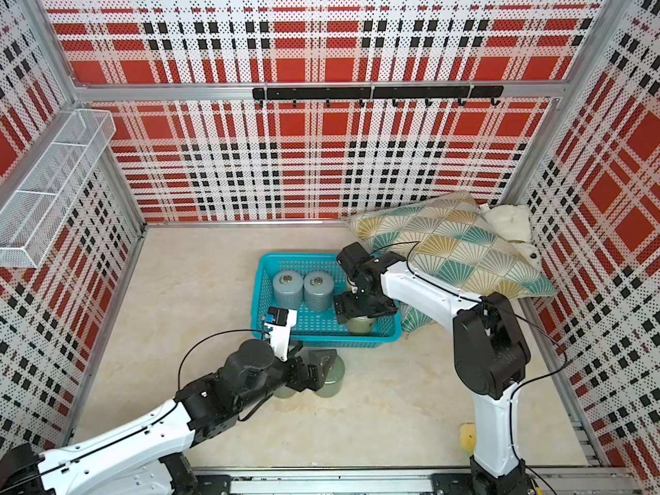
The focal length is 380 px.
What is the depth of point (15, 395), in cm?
74.1
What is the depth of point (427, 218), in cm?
101.9
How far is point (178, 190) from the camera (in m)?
1.197
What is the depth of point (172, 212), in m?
1.265
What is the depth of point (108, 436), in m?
0.483
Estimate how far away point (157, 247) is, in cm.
118.9
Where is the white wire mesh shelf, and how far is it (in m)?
(20, 236), 0.695 m
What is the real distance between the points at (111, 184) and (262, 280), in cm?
54.4
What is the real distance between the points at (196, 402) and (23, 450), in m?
0.209
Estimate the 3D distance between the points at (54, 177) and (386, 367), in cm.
86.9
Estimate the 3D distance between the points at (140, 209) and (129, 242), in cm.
11.8
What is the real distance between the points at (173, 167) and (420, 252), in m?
0.749
